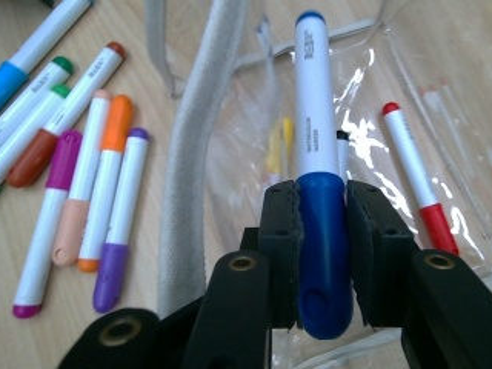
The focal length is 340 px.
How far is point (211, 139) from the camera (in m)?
0.269
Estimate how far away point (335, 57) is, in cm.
29.1
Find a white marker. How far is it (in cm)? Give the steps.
Position in the image: (28, 302)
Opposite edges: (24, 317), (69, 130)
Size in pixels = sqrt((69 - 24)^2 + (317 - 130)^2) = 192 px
Physical size ≈ 13.3 cm
Distance = focal length * physical size / size in pixels = 340 * 13.3 / 192 = 23.6 cm
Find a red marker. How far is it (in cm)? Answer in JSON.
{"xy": [432, 214], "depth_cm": 25.5}
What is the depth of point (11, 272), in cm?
24.0
